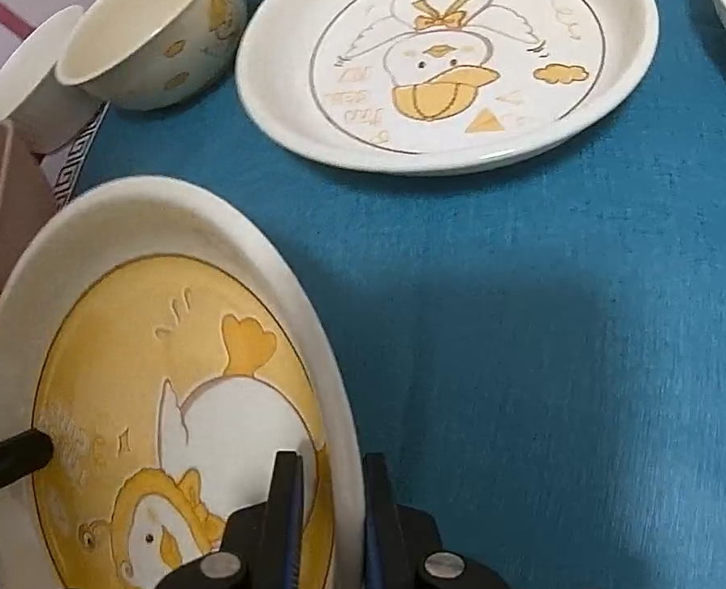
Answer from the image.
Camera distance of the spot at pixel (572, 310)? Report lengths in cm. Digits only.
15.2
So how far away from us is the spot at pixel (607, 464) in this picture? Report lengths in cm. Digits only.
13.0
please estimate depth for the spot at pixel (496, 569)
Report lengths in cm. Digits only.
12.8
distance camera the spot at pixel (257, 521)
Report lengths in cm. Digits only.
9.3
